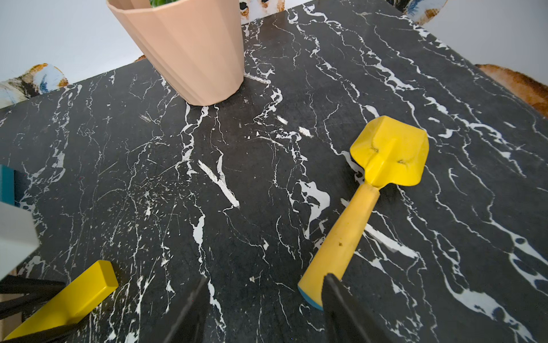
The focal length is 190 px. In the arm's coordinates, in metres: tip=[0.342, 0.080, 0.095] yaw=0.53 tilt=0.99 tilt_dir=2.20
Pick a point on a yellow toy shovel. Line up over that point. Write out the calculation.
Yellow toy shovel: at (389, 149)
Spot straight below the gripper: (281, 287)
Error right in the image ≈ 0.107 m
Error up in the image ≈ 0.106 m
Image right, in the arm's axes = (cos(yaw), sin(yaw)) = (cos(0.53), sin(0.53)) = (0.863, 0.506)
Image up, in the arm's axes = (-sin(yaw), cos(yaw)) = (-0.506, 0.863)
Move = error right * image right + error up * image up = 0.107 * (0.863, 0.506) + 0.106 * (-0.506, 0.863) = (0.039, 0.146) m
Goal = tip + move = (0.342, 0.080) + (0.039, 0.146) = (0.381, 0.226) m
Distance to move = sqrt(0.039^2 + 0.146^2) = 0.151 m
Lined up before the move (within 0.02 m)? 0.151 >= 0.02, so no
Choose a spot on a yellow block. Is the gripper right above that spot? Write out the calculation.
Yellow block: at (90, 288)
Spot straight below the gripper: (281, 287)
Error right in the image ≈ -0.172 m
Error up in the image ≈ -0.002 m
Image right, in the arm's axes = (cos(yaw), sin(yaw)) = (cos(0.53), sin(0.53)) = (0.863, 0.506)
Image up, in the arm's axes = (-sin(yaw), cos(yaw)) = (-0.506, 0.863)
Move = error right * image right + error up * image up = -0.172 * (0.863, 0.506) + (-0.002) * (-0.506, 0.863) = (-0.147, -0.089) m
Goal = tip + move = (0.342, 0.080) + (-0.147, -0.089) = (0.195, -0.009) m
Distance to move = sqrt((-0.147)^2 + (-0.089)^2) = 0.172 m
Lined up (within 0.02 m)? 0.172 >= 0.02, so no
